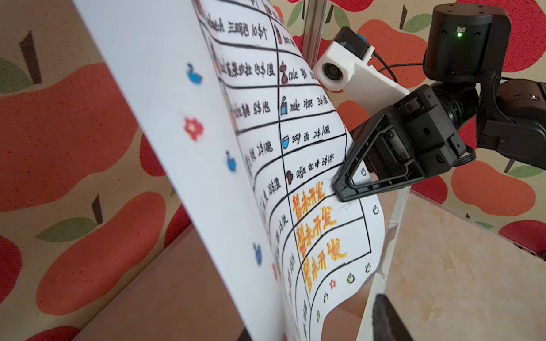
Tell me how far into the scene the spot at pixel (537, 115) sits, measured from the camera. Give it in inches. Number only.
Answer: 8.6
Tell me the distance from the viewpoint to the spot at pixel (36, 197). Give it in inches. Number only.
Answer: 14.7
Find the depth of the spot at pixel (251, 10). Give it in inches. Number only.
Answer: 5.2
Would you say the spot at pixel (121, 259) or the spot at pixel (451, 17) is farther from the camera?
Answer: spot at pixel (121, 259)
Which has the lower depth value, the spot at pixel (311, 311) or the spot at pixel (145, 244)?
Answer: spot at pixel (311, 311)
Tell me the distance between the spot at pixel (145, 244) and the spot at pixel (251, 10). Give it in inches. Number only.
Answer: 19.7
